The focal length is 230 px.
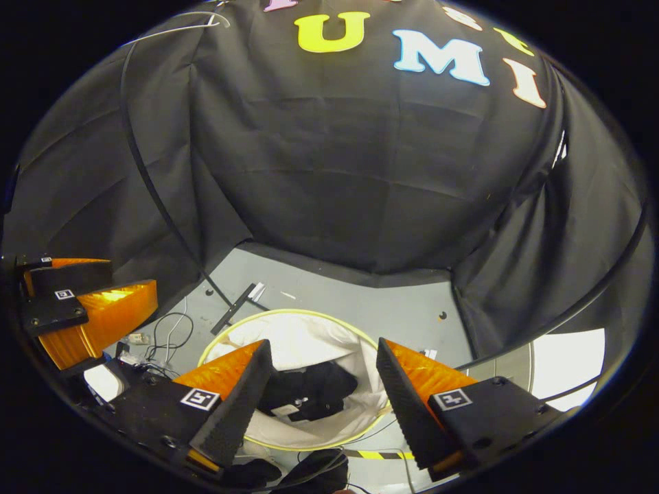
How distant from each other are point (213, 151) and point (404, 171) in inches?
30.63

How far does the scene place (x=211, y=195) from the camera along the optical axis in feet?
2.901

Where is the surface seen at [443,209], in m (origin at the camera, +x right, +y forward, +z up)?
(0.430, 0.746, 0.163)

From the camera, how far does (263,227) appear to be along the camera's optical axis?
3.363 ft

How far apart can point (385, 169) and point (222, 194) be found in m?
0.735

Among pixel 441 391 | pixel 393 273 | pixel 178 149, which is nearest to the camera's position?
pixel 441 391

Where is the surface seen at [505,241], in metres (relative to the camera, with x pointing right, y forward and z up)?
(0.752, 0.721, 0.031)

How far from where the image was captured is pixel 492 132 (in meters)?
0.497

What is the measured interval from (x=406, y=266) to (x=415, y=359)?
0.927 metres

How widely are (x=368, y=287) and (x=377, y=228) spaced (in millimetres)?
301

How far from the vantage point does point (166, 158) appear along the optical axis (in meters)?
0.650

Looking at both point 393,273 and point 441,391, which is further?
point 393,273

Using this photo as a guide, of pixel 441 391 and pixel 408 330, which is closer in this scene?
pixel 441 391

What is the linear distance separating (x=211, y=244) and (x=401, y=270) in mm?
948

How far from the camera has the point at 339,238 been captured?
3.151 ft

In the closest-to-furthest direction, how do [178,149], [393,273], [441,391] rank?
[441,391] < [178,149] < [393,273]

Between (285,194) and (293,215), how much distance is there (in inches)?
4.57

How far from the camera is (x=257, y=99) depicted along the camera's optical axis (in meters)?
0.597

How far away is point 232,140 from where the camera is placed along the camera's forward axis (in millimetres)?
728

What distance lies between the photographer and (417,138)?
60.2cm

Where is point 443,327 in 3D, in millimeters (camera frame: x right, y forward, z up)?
(481, 777, -380)

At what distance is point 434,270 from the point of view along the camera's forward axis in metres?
1.009
